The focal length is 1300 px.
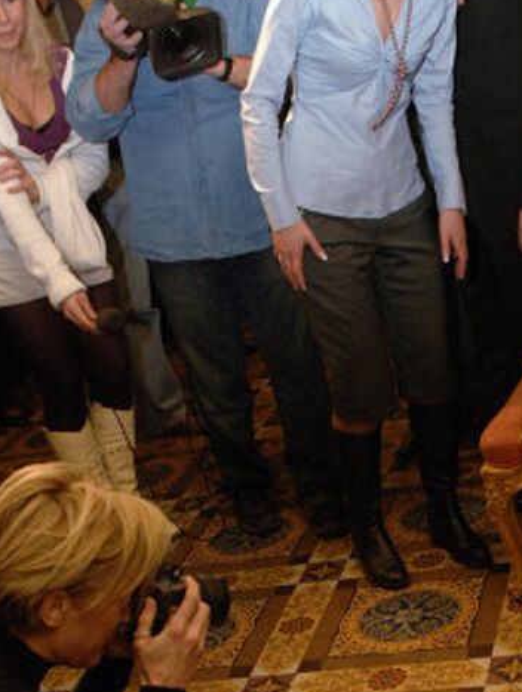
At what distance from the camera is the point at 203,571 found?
354 centimetres

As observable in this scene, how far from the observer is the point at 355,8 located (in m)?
2.80

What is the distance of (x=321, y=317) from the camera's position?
304 cm

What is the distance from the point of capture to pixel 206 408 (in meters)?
3.56

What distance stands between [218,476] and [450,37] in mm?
1727

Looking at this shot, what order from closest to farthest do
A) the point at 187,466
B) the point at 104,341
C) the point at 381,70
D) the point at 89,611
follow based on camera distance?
the point at 89,611 → the point at 381,70 → the point at 104,341 → the point at 187,466

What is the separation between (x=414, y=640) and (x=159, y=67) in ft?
4.66

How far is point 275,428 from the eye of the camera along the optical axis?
4.36m

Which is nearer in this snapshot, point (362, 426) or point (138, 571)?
point (138, 571)

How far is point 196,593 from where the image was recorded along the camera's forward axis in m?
1.80

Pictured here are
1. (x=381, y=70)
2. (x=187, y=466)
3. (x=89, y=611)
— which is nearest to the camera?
(x=89, y=611)

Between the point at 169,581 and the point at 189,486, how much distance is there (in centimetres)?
232

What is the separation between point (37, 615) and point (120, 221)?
8.50ft

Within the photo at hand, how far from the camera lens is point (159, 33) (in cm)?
298

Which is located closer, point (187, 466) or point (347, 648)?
point (347, 648)

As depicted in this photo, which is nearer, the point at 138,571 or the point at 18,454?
the point at 138,571

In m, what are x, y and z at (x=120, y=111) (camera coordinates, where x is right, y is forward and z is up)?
(-0.33, 3.20, 0.55)

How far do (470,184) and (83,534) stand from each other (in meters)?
1.73

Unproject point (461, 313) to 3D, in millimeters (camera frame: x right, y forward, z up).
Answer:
(568, 3659, 92)

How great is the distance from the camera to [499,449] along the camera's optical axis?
2.84 meters

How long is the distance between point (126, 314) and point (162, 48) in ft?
4.72

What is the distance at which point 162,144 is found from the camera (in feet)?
10.7

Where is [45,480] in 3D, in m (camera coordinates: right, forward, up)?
(-0.28, 1.69, -0.17)
